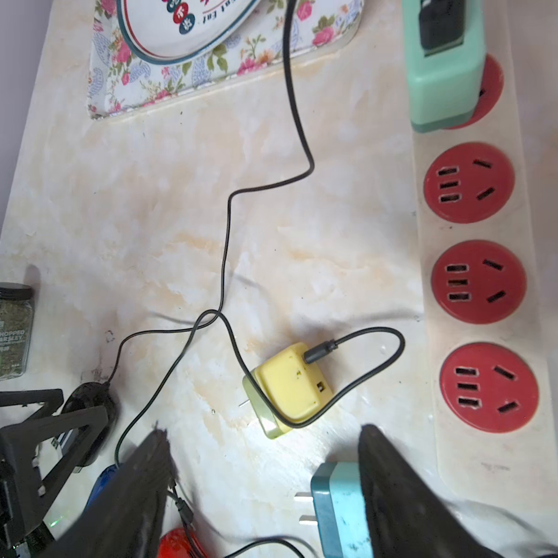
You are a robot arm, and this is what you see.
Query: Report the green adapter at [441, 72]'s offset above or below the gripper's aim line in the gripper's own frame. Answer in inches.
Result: Up by 3.8in.
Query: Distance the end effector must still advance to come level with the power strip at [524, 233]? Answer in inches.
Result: 2.8in.
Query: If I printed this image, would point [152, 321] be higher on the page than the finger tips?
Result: Yes.
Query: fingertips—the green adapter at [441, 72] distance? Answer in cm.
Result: 13.6cm.
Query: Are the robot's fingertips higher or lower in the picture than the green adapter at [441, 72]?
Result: Lower.
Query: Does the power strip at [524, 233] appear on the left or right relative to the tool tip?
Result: Right.
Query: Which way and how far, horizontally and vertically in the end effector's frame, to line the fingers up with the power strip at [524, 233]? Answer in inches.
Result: Right by 4.6in; up by 1.5in.
